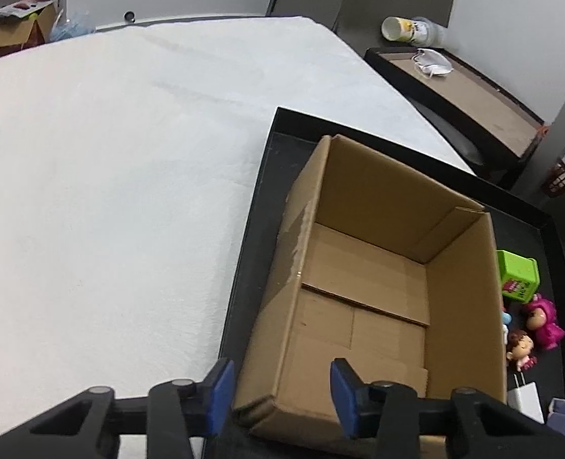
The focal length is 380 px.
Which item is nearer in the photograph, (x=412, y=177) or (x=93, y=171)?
(x=412, y=177)

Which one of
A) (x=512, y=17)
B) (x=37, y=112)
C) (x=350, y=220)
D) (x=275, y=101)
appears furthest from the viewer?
(x=512, y=17)

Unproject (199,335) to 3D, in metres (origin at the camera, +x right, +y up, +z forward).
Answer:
(-0.062, -0.078, 0.268)

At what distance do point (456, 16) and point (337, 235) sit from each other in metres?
0.960

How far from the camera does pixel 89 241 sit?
0.291 metres

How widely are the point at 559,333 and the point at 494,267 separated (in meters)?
0.194

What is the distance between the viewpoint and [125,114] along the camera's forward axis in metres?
0.398

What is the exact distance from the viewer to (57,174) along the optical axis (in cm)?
32.5

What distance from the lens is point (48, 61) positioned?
43.3 centimetres

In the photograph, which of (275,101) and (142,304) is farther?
(275,101)

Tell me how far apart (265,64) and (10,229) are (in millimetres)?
419

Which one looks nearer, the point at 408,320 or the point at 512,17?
the point at 408,320

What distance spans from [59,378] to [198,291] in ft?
0.424

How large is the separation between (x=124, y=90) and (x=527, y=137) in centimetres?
82.9

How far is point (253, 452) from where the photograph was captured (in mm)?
218

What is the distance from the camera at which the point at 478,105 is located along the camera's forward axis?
759mm

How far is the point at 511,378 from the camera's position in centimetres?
31.8

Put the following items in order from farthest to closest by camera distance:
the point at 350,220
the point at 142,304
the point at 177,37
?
1. the point at 177,37
2. the point at 350,220
3. the point at 142,304

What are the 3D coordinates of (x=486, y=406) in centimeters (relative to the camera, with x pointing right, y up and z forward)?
(5.2, -4.3, 7.8)

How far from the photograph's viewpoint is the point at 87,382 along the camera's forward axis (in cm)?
22.3

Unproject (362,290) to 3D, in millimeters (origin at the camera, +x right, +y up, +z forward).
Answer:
(69, -52, 318)

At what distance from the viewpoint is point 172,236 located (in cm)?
31.5

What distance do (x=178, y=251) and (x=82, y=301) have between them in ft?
0.299
